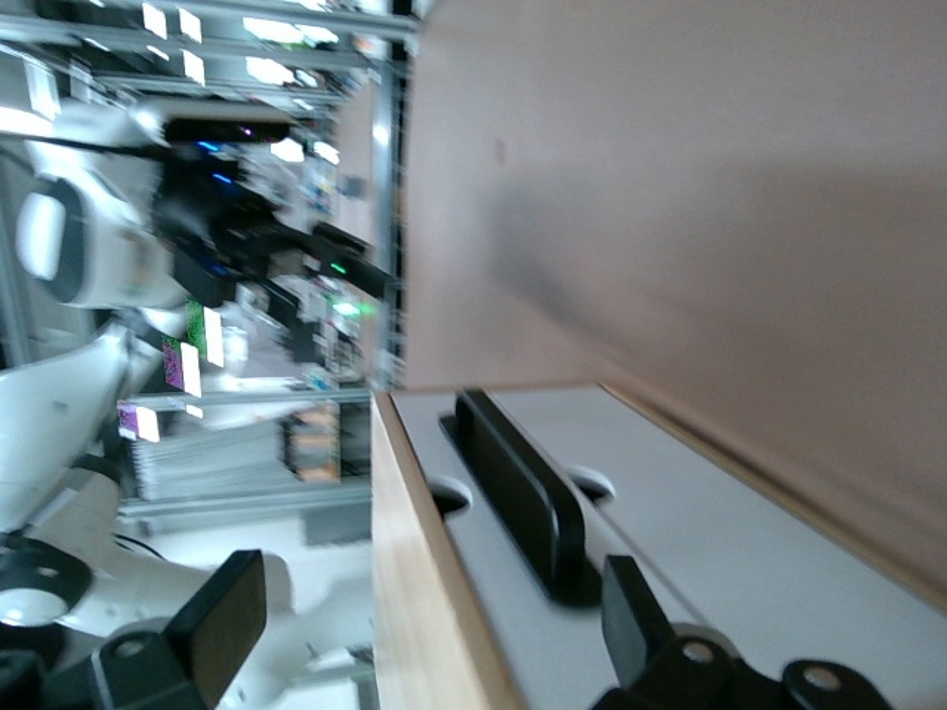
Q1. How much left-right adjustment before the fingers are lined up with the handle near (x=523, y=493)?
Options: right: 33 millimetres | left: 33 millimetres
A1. right: 33 millimetres

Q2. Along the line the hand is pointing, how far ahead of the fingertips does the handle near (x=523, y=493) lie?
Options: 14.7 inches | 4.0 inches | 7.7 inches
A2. 4.0 inches

